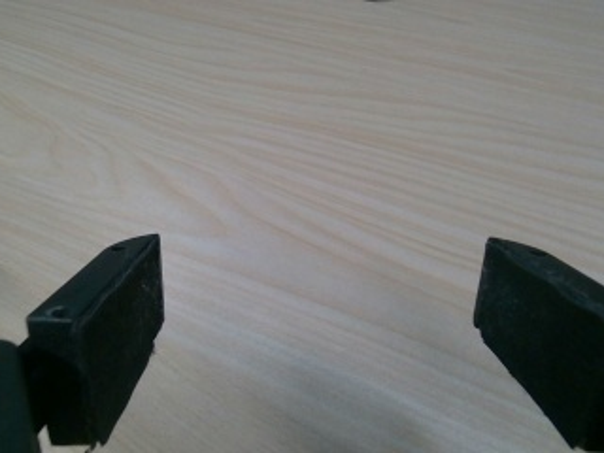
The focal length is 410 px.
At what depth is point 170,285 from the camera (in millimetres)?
156

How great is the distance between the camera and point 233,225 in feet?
0.58

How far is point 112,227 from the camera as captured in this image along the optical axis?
0.17 meters

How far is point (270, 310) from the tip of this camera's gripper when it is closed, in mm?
47

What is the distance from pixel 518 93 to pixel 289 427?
224 mm

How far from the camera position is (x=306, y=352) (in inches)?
5.52

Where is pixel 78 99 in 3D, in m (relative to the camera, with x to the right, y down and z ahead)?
(-0.134, -0.077, 0.238)

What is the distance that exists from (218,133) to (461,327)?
0.15 metres

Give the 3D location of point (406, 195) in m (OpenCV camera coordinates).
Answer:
(0.047, -0.014, 0.189)

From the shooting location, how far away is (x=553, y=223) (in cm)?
17.9

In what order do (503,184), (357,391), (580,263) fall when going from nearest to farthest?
(357,391) → (580,263) → (503,184)

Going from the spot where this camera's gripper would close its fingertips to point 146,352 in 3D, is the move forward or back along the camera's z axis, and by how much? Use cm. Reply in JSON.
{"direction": "back", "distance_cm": 2.6}

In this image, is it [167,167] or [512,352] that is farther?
[167,167]

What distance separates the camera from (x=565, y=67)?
26.3 cm

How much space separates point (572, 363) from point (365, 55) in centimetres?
24.2

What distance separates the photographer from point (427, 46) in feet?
0.92

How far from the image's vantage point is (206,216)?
0.588 ft

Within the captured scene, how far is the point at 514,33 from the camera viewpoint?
0.29m

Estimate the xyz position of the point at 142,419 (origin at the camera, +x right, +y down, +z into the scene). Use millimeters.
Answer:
(-50, 60, 124)

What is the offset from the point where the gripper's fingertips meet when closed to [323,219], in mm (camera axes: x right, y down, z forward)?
(7, -9, 66)

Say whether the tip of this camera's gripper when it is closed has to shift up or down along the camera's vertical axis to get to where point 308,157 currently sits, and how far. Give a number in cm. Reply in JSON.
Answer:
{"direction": "up", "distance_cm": 4.1}

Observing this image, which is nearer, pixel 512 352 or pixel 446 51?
pixel 512 352

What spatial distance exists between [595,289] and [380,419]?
0.08 metres

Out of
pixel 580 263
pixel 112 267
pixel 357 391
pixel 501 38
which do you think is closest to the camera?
pixel 112 267

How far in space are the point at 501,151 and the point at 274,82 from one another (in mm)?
133

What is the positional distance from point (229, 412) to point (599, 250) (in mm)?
156

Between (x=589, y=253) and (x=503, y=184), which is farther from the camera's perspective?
(x=503, y=184)
